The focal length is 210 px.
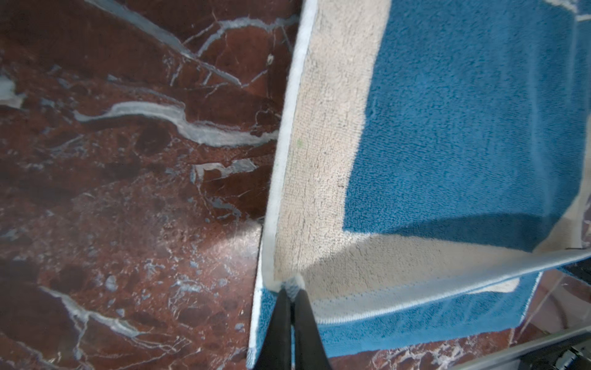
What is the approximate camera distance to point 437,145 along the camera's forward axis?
13.9cm

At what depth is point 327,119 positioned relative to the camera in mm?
128

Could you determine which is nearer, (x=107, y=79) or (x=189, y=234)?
(x=107, y=79)

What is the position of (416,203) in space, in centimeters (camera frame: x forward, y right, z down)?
(15.0, 8.8, 1.3)

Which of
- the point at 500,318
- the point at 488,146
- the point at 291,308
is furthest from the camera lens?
the point at 500,318

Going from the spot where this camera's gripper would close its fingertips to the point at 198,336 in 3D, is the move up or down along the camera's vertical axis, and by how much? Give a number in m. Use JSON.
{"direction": "down", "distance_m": 0.046}

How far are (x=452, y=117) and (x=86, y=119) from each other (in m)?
0.206

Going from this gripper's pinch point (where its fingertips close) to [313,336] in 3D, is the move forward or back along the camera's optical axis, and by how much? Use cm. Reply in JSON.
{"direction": "back", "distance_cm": 2.7}

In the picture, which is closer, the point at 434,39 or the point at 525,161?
the point at 434,39

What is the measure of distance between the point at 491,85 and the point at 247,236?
0.185 metres

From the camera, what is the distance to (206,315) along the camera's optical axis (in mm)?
140

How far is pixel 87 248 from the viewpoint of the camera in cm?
11.1

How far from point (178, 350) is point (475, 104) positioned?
251 mm

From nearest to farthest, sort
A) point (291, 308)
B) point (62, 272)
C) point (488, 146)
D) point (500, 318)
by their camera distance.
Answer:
point (291, 308), point (62, 272), point (488, 146), point (500, 318)

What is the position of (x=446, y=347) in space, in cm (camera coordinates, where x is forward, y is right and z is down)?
(23.6, 17.4, 17.4)

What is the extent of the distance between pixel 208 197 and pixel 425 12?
0.158 m

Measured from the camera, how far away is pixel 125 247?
0.116 m

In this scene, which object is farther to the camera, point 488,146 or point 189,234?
point 488,146

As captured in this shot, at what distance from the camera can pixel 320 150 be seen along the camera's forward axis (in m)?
0.132

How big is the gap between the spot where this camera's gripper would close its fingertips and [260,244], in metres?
0.052

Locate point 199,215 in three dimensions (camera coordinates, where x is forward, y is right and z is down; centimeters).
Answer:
(12.4, -5.6, 1.7)

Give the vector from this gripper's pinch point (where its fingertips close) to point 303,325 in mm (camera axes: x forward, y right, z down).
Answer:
(-23, 4, -5)

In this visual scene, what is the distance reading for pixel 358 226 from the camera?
148mm

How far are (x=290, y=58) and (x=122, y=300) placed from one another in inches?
6.46

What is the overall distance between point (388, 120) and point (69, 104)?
0.544 feet

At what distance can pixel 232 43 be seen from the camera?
10.9 cm

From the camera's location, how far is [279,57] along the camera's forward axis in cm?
11.7
